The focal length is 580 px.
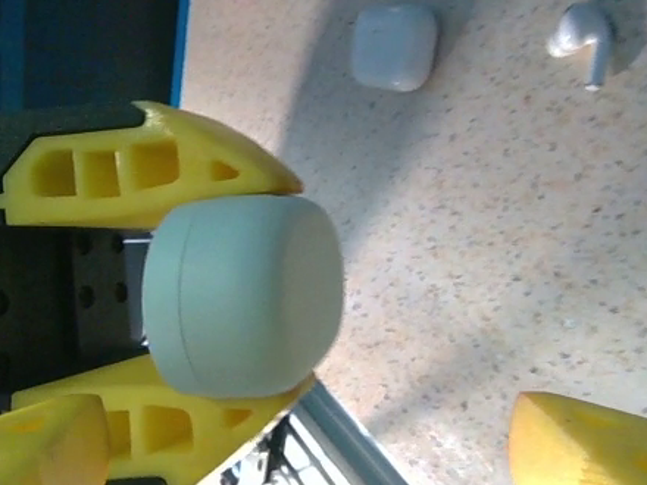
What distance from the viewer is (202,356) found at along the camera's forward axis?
4.31 inches

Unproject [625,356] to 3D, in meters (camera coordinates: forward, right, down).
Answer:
(0.218, 0.111, 0.042)

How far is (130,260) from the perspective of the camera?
18.7cm

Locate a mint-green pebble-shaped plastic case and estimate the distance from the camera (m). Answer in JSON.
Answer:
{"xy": [244, 291], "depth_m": 0.106}

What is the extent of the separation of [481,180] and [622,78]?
0.077m

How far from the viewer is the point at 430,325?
309mm

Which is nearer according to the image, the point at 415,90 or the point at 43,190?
the point at 43,190

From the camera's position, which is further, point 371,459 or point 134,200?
point 371,459

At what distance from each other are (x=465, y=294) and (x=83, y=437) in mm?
227

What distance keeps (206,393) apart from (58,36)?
65.9cm

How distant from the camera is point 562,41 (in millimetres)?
219

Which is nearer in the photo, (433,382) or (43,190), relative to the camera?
(43,190)

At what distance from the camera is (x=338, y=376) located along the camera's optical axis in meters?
0.387

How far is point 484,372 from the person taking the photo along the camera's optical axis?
10.91 inches

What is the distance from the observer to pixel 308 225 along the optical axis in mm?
115

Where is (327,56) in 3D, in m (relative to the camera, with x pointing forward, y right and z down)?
(0.386, 0.002, -0.127)

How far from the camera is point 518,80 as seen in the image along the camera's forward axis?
0.253 metres

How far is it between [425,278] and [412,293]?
1.4 centimetres
